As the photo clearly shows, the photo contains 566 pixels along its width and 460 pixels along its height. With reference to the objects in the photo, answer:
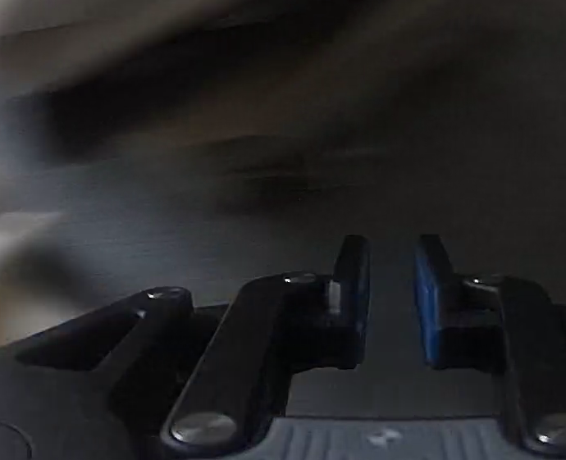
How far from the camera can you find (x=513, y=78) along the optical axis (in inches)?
11.80

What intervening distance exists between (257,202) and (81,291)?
88 millimetres

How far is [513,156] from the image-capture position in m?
0.264

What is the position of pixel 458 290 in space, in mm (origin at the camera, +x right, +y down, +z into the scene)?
(28, 10, 97)

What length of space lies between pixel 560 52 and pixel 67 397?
0.323 m

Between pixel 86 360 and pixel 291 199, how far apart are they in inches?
7.42

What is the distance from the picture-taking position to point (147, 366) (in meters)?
0.080

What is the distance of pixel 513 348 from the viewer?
0.245 ft

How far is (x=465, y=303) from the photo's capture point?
96 millimetres

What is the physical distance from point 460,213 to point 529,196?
0.104 ft

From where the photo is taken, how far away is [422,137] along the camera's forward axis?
0.281m

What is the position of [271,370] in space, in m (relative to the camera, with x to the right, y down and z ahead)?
(-0.002, 0.018, 0.079)

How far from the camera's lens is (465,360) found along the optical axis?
91 millimetres

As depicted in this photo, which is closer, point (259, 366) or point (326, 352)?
point (259, 366)

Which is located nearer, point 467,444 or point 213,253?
point 467,444

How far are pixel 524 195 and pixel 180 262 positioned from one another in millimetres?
149

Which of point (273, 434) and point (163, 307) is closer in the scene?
point (273, 434)

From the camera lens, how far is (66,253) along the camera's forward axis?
10.69 inches

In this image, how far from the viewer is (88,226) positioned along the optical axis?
0.279 metres

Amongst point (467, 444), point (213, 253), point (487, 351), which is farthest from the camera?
point (213, 253)

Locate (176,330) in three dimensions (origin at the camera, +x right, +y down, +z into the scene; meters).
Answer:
(-0.016, 0.015, 0.090)

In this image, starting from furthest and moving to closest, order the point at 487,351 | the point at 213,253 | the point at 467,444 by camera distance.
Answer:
1. the point at 213,253
2. the point at 487,351
3. the point at 467,444

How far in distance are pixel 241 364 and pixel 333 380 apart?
137mm
